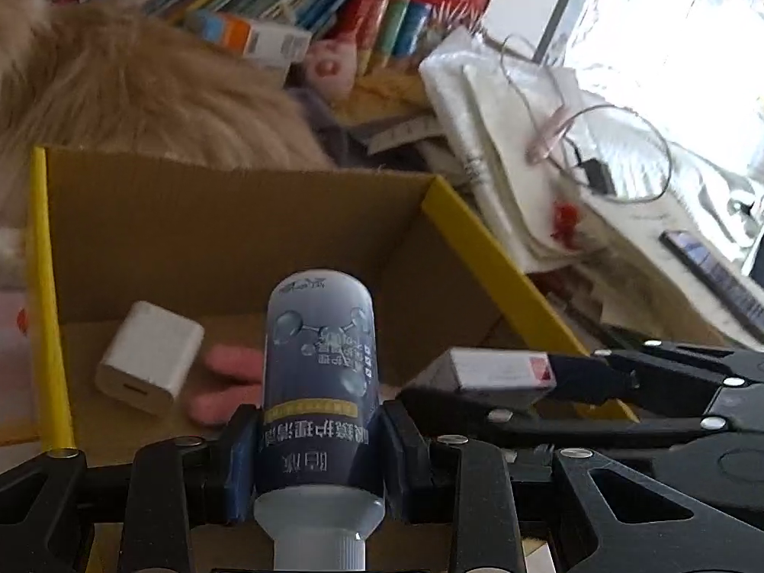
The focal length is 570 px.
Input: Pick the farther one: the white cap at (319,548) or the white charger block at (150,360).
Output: the white charger block
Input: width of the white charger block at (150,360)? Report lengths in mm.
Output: 43 millimeters
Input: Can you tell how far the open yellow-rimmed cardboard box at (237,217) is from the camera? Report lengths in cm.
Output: 30.0 centimeters
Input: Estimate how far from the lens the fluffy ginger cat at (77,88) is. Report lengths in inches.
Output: 14.4 inches
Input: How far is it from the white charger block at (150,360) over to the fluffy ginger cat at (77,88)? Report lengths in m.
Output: 0.218 meters
